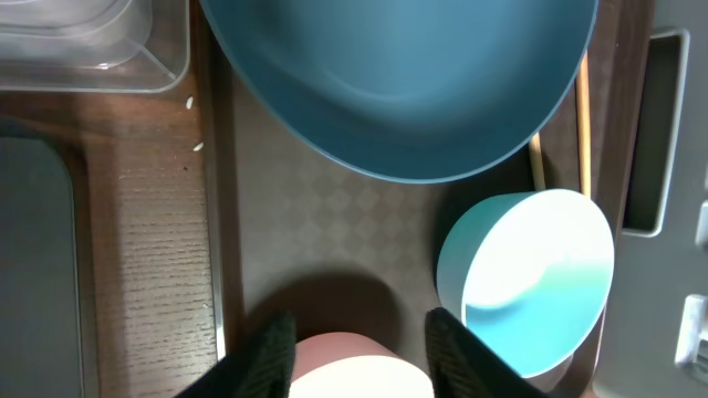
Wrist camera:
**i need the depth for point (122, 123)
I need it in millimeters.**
Maybe 164 mm.

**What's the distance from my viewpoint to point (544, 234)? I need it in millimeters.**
It's roughly 255 mm from the lens.

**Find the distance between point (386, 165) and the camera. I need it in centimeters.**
Somewhere near 18.0 cm.

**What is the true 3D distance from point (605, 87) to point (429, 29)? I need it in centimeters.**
~15.4 cm

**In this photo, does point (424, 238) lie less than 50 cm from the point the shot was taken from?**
Yes

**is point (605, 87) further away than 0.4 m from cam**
No

